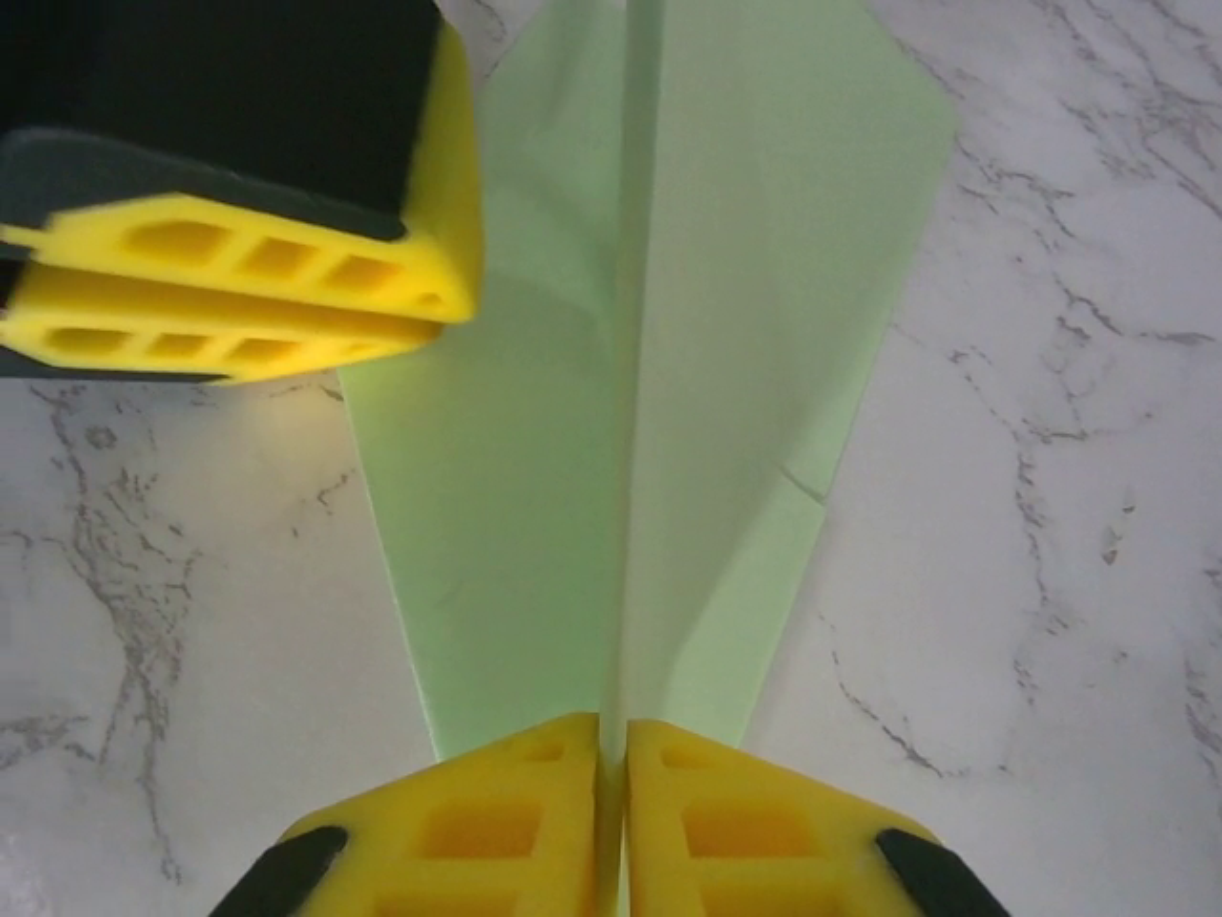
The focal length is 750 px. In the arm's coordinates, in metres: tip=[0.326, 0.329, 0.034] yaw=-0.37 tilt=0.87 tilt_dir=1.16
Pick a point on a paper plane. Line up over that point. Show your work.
Paper plane: pixel (688, 325)
Spot straight below the gripper: (610, 765)
Error right in the image ≈ 0.015 m
Error up in the image ≈ 0.075 m
Image right, in the arm's axes = (cos(yaw), sin(yaw)) = (cos(-0.37), sin(-0.37)) = (0.932, -0.362)
Image up, in the arm's axes = (-sin(yaw), cos(yaw)) = (0.362, 0.932)
Move = error right * image right + error up * image up = 0.015 * (0.932, -0.362) + 0.075 * (0.362, 0.932) = (0.041, 0.064) m
New position = tip + move = (0.326, 0.329) + (0.041, 0.064) = (0.367, 0.393) m
Distance to move = sqrt(0.041^2 + 0.064^2) = 0.076 m
Lined up before moving (within 0.02 m)? 0.076 >= 0.02, so no
